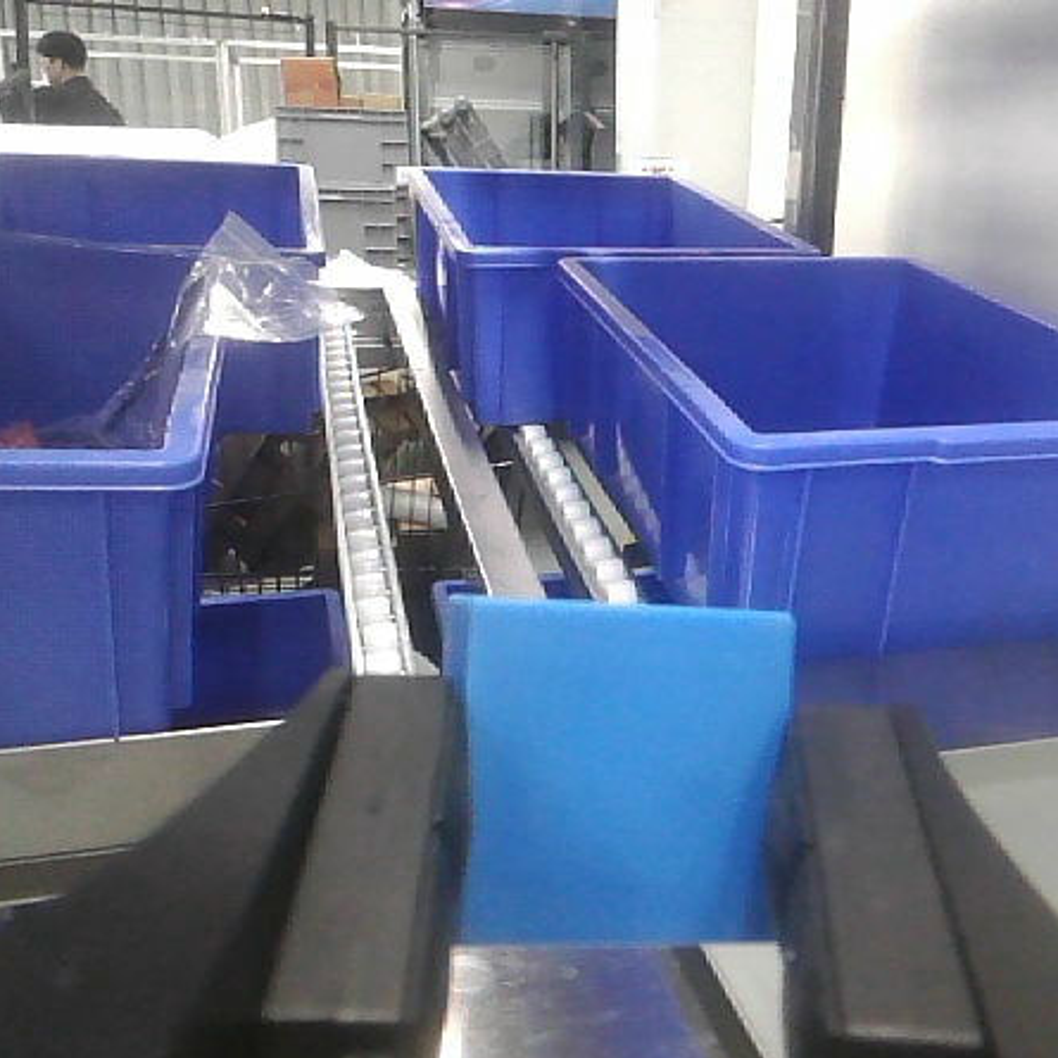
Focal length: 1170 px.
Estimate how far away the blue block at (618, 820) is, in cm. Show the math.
True size ≈ 3.5 cm
Opposite edges: (618, 605), (618, 945)
Apparent size = 945 - 605 = 340 px
Distance from the camera = focal length × true size / apparent size = 1170 × 3.5 / 340 = 12.0 cm
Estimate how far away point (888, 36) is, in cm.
129.1
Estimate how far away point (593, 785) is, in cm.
11.5
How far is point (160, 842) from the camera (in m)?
0.09
